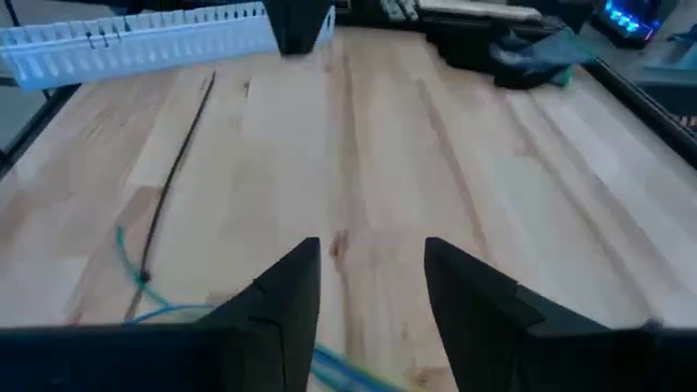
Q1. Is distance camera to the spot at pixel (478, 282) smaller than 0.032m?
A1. no

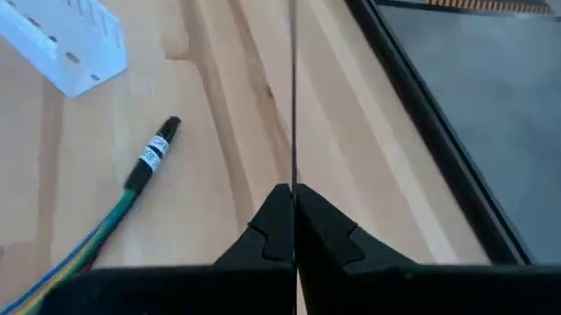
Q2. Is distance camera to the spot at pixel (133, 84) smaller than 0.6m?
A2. yes

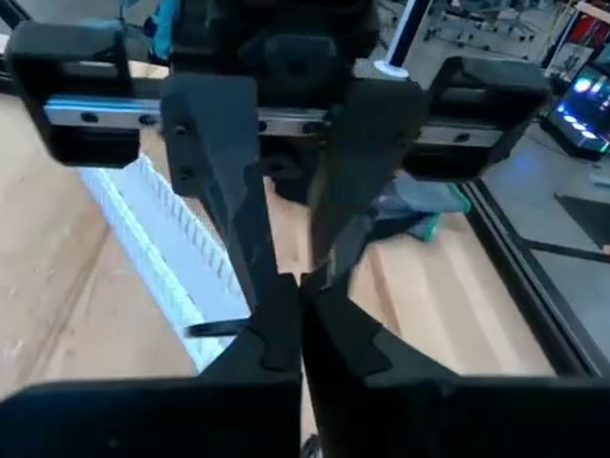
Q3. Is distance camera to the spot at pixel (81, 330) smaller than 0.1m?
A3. no

